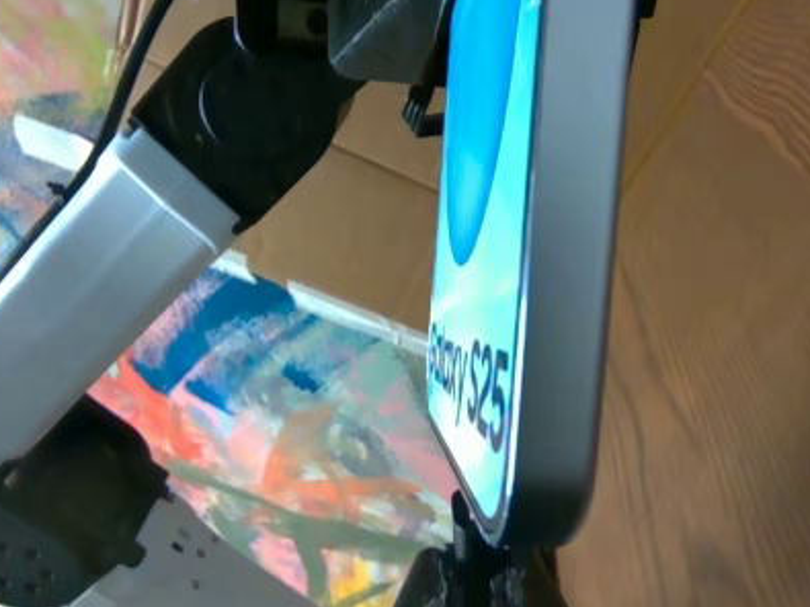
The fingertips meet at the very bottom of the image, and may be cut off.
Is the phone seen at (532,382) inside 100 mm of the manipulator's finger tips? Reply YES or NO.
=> YES
